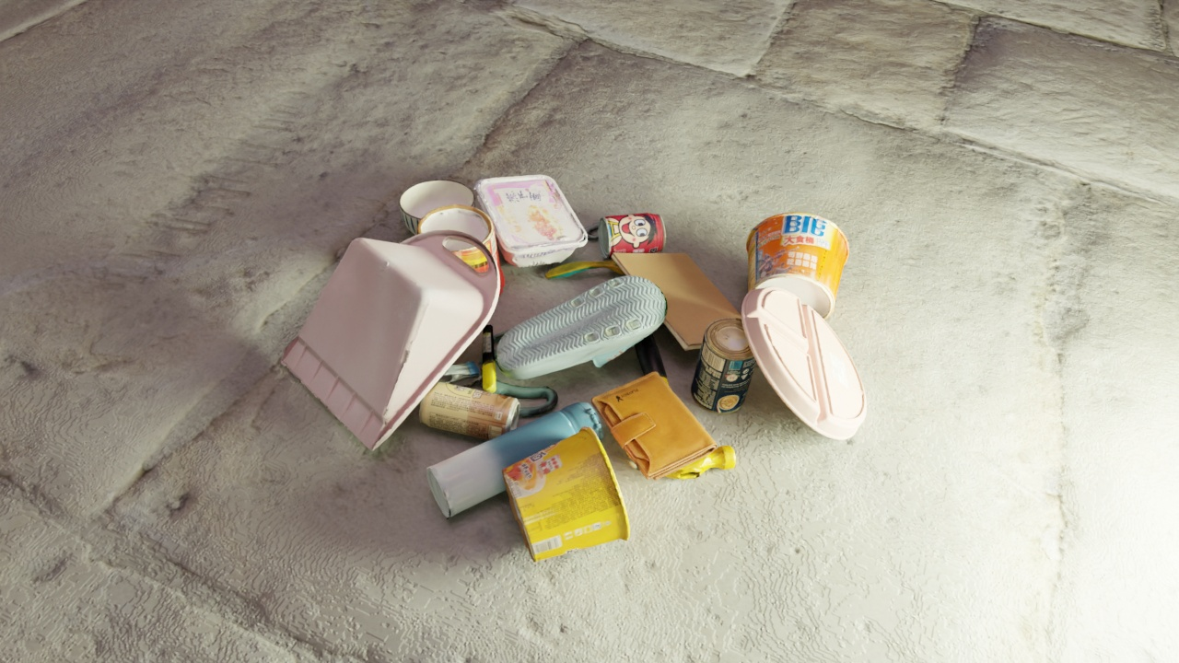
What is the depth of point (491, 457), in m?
0.982
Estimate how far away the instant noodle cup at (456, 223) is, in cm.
123.0
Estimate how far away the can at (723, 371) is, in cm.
111.2
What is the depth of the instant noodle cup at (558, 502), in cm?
94.6
